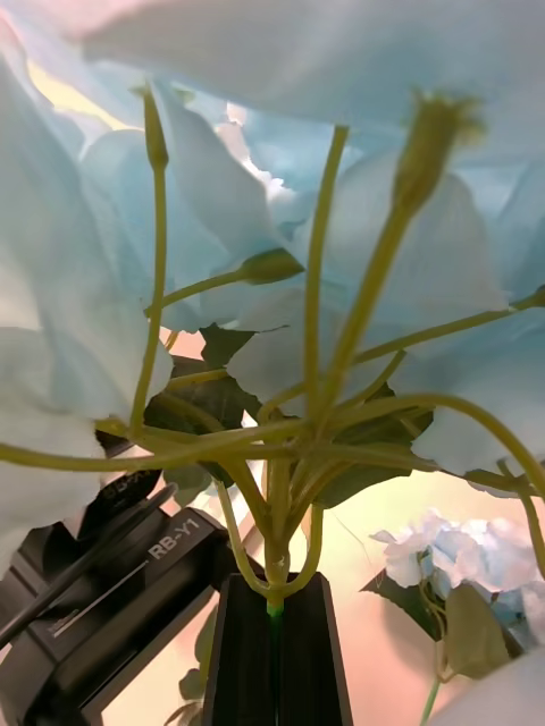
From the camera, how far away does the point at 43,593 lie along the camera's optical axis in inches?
7.08

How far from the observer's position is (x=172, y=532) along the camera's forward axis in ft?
0.70

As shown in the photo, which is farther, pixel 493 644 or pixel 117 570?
pixel 493 644

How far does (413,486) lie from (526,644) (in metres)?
0.21

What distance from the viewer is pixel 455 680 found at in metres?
0.33

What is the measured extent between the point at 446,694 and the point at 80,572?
0.30 meters

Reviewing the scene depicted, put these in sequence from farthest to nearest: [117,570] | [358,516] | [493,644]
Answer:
[358,516]
[493,644]
[117,570]

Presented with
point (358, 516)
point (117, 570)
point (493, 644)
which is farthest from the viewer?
point (358, 516)

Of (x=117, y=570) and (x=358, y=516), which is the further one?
(x=358, y=516)

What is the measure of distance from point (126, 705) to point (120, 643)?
1.798ft

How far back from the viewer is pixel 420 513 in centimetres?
45.2

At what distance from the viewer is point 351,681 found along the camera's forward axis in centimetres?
38.9

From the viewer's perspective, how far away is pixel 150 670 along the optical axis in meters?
0.60

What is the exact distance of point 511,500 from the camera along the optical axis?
1.292ft

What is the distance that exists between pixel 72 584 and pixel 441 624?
0.27 meters

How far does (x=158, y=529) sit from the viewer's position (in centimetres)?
21.3

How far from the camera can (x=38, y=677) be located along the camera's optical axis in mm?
166

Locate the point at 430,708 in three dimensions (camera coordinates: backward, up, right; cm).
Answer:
(-32.9, -25.7, 12.3)

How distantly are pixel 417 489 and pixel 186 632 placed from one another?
378 millimetres

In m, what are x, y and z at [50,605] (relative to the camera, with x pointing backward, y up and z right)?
(-0.180, -0.098, -0.088)

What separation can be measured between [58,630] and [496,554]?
269mm

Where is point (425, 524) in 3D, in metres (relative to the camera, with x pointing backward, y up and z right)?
(-0.329, -0.119, 0.117)
